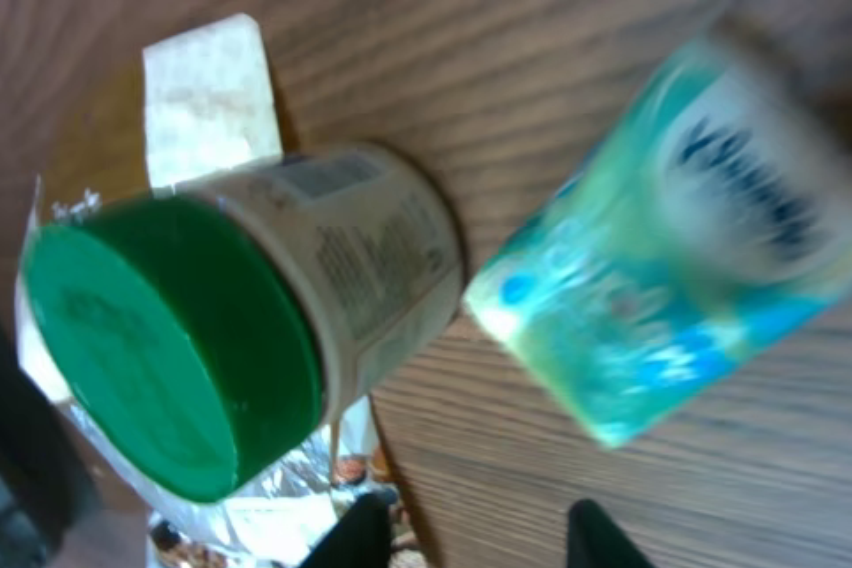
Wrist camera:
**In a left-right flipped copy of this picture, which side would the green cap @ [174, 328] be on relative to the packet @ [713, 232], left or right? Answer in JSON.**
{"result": "right"}

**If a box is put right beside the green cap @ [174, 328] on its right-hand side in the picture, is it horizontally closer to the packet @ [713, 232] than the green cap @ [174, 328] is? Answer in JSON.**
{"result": "yes"}

